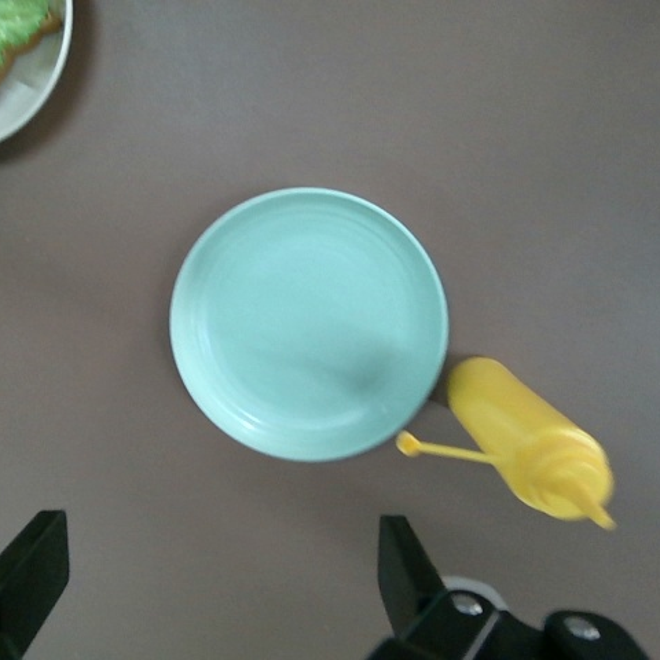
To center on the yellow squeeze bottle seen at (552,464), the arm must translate right.
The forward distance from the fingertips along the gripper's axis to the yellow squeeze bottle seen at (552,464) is 9.0 centimeters.
